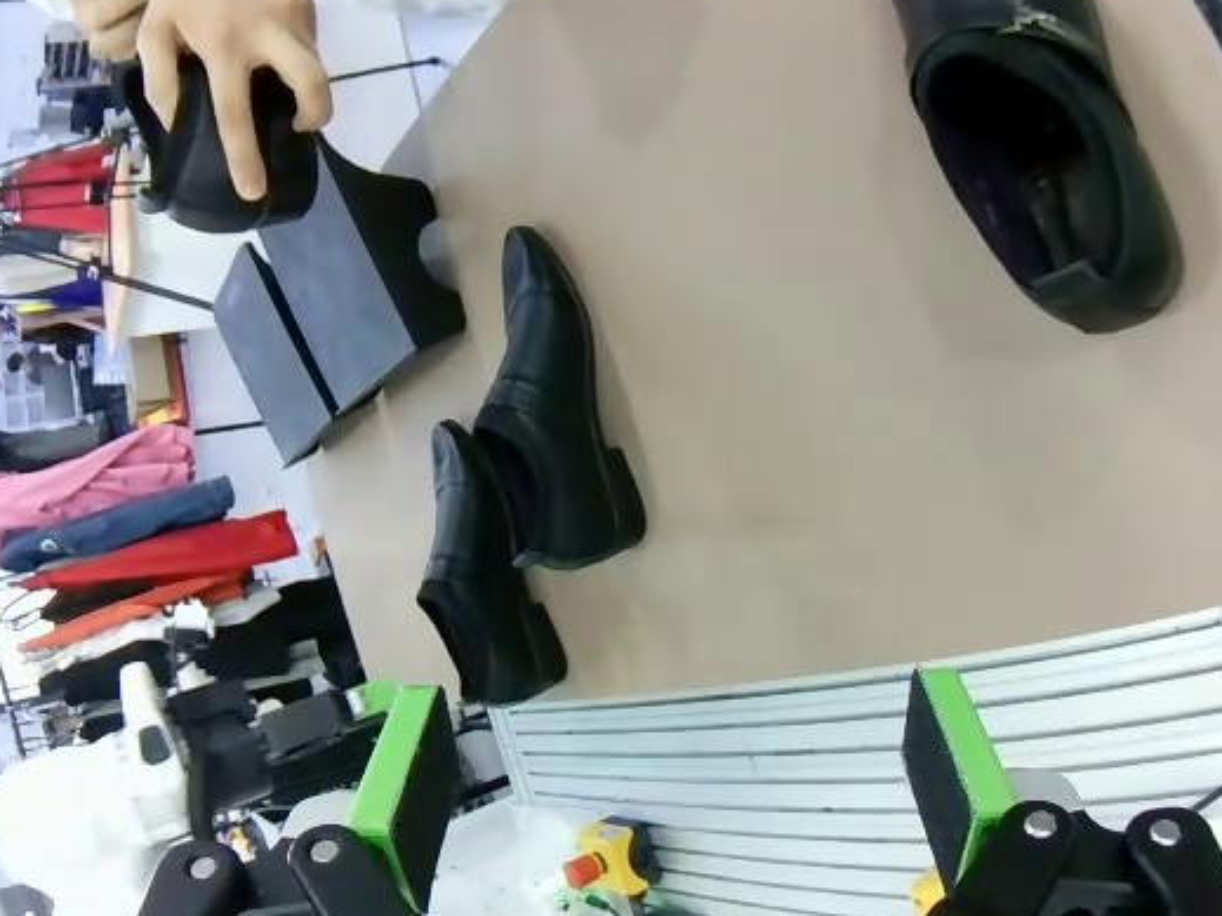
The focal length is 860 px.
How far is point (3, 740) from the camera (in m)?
4.314
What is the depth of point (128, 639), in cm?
181.5
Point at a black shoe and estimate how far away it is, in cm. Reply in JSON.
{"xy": [568, 483], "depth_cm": 59.9}
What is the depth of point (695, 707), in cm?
85.5
